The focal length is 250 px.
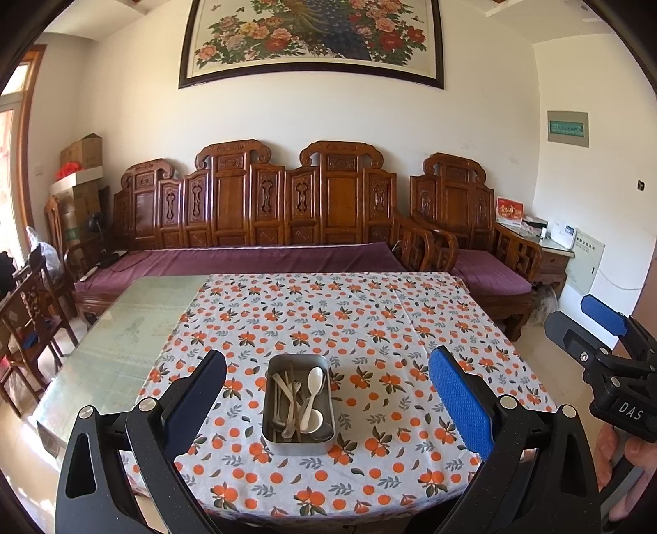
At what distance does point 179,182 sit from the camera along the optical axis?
1410 mm

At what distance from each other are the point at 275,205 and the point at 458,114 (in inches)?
56.77

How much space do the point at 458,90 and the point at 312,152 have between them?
1177 millimetres

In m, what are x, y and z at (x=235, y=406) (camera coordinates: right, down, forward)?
(-0.188, 0.257, 0.440)

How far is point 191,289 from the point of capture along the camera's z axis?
83.1cm

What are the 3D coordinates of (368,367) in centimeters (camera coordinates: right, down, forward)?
(9.5, 20.4, 55.7)

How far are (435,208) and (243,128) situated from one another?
1371mm

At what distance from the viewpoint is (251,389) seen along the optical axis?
486 millimetres

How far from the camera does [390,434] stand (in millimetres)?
396

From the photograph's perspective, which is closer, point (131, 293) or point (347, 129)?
point (131, 293)

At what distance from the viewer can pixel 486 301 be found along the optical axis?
3.671ft

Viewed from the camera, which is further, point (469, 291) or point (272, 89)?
point (272, 89)

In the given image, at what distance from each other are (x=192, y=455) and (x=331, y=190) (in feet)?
4.85

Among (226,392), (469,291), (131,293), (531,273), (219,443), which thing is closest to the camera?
(219,443)

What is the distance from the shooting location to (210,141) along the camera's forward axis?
1362 millimetres

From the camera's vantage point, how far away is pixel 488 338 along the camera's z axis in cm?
62.8

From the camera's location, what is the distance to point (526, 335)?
1.33 metres

